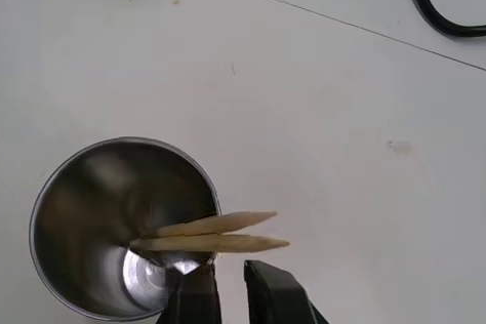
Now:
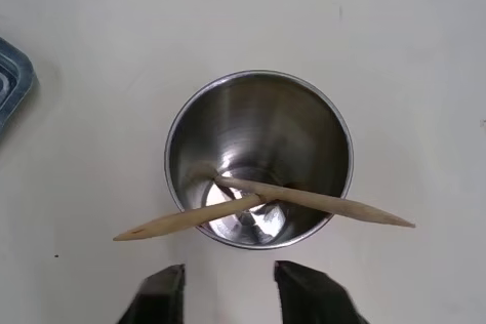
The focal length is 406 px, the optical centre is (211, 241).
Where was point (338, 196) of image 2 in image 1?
moved
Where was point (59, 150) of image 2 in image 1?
out of view
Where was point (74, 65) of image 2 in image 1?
out of view
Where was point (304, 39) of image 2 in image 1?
[203, 99]
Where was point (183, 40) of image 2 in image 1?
[87, 122]
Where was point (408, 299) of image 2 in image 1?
out of view
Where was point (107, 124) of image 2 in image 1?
[23, 216]
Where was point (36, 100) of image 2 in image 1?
out of view
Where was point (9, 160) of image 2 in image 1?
out of view
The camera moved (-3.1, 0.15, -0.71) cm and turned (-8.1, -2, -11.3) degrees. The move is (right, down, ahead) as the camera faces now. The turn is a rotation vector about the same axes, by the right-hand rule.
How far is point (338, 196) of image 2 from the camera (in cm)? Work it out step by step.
In image 1: it moved, so can't triangulate
Depth by eye: about 17.4 cm
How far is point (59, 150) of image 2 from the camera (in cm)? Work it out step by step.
In image 1: out of view, so can't triangulate
Depth by eye: about 23.6 cm
